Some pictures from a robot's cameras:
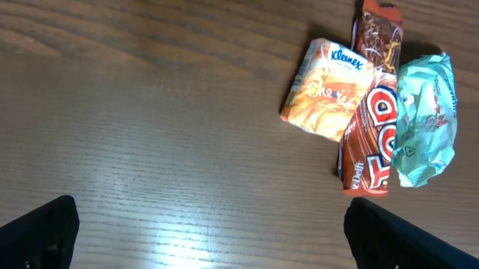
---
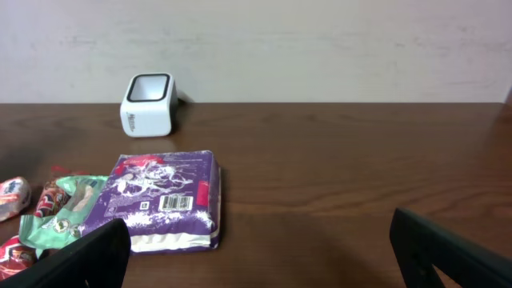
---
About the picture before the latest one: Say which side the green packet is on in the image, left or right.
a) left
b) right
b)
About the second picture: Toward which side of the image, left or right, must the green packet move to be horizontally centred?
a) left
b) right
b)
